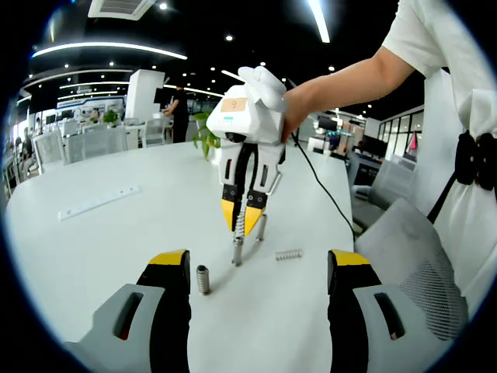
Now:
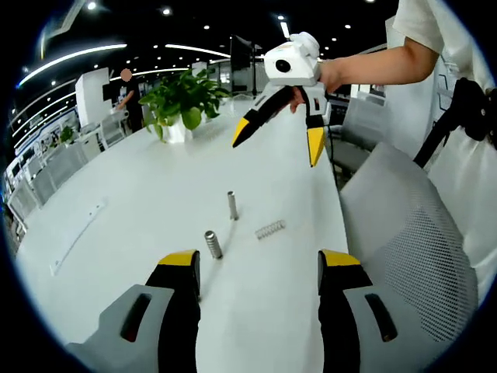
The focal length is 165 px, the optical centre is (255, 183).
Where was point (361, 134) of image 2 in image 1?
[388, 197]
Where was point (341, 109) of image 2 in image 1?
[373, 170]
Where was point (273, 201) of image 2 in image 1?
[296, 235]
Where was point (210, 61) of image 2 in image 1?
hidden
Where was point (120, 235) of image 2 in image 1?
[148, 220]
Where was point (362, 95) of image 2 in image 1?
[395, 158]
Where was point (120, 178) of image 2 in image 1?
[159, 175]
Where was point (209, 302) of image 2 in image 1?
[217, 298]
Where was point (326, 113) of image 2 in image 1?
[356, 164]
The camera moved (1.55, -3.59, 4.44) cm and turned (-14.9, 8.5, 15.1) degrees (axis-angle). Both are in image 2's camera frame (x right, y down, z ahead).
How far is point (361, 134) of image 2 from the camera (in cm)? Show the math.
Same point in image 1: (388, 197)
Lens distortion: too large to triangulate
Depth by eye ≈ 138.6 cm
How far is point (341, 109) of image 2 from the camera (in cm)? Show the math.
Same point in image 1: (373, 170)
Lens distortion: too large to triangulate
Depth by eye ≈ 229.2 cm
